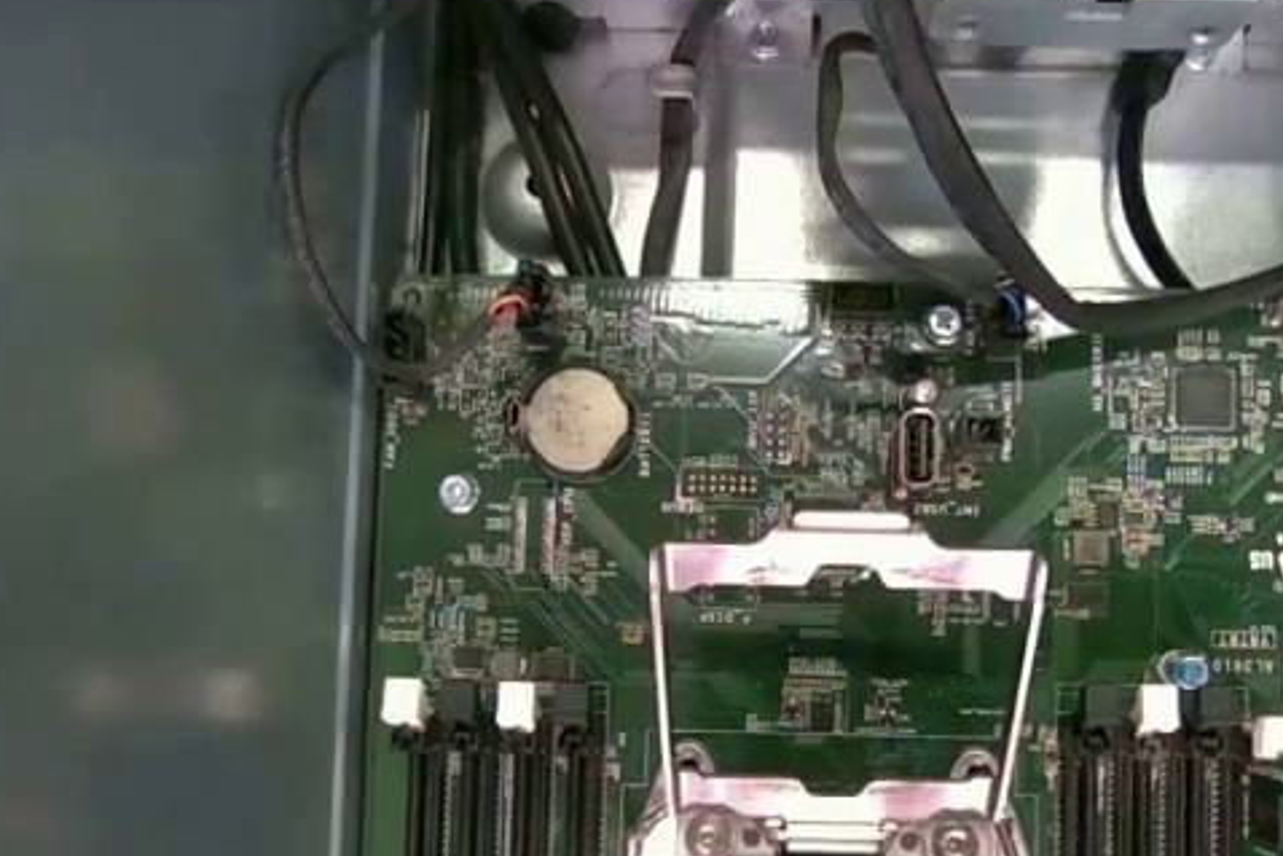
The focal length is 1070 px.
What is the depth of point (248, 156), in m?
0.16
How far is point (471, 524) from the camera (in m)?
0.21
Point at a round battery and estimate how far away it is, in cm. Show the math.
Pixel: (570, 417)
Opposite edges: (535, 379), (618, 463)
Size in pixels = √((618 − 535)² + (463 − 379)²) = 118 px
Real size ≈ 2.3 cm
Depth = focal length × real size / size in pixels = 1070 × 2.3 / 118 = 20.9 cm
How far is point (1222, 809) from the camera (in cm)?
19.9
